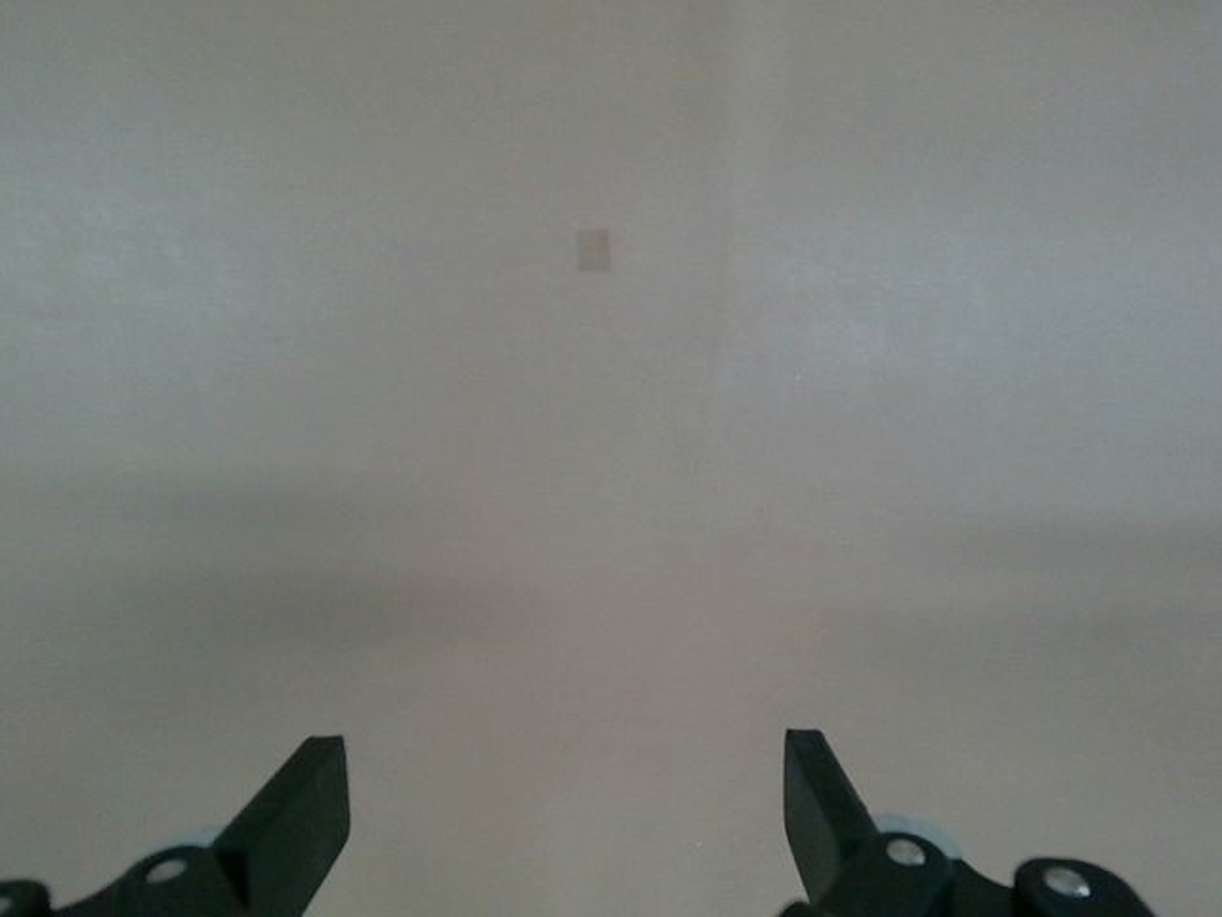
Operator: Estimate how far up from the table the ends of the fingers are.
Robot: 39.4 centimetres
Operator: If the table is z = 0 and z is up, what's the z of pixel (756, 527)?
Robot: 0.0 centimetres
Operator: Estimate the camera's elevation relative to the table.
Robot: 54.9 centimetres
